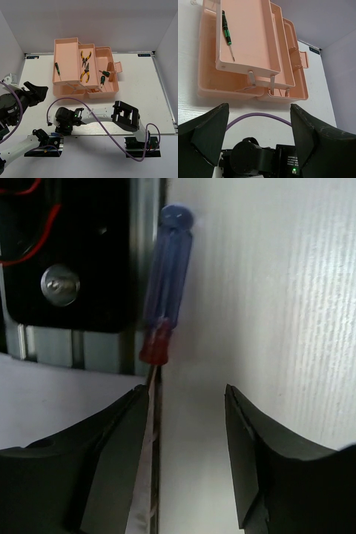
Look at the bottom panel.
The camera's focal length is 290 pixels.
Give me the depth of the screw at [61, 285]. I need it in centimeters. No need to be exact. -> It's about 15 cm away.
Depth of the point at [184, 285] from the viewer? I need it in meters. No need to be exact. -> Close to 0.14 m.
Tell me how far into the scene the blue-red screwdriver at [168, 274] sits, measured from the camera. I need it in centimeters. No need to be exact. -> I'd estimate 14 cm.
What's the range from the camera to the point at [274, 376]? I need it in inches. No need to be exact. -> Its depth is about 6 in.
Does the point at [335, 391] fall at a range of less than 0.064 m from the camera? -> no
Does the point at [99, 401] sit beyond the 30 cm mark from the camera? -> no
